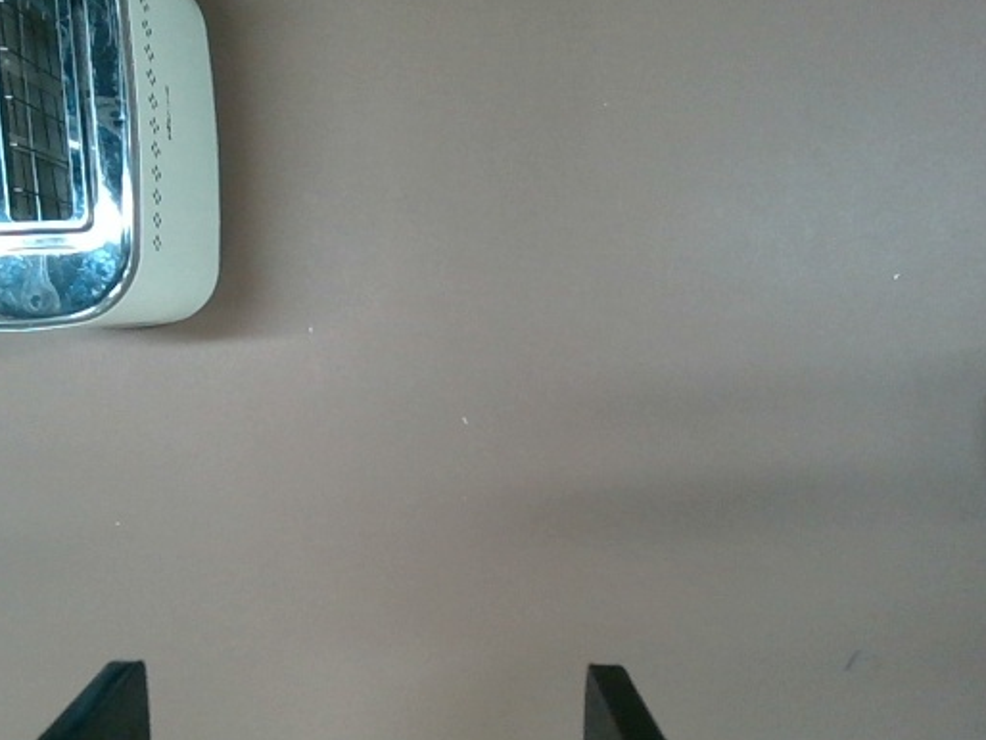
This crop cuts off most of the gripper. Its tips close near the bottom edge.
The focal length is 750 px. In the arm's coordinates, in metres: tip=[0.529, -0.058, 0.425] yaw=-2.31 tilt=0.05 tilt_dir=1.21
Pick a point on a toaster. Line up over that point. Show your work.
Toaster: at (33, 94)
Spot straight below the gripper: (424, 449)
Gap right in the image ≈ -0.213 m
Gap up in the image ≈ 0.226 m
Image right, in the arm's axes = (cos(yaw), sin(yaw)) = (cos(-2.31), sin(-2.31)) = (-0.674, -0.739)
Image up, in the arm's axes = (-sin(yaw), cos(yaw)) = (0.739, -0.674)
Move = gap right · image right + gap up · image up = -0.213 · (-0.674, -0.739) + 0.226 · (0.739, -0.674) = (0.311, 0.005) m
Target = tip + move = (0.529, -0.058) + (0.311, 0.005) = (0.840, -0.053) m
Distance to move = √(0.311² + 0.005²) = 0.311 m
Lined up already (within 0.02 m)? 0.311 ≥ 0.02, so no
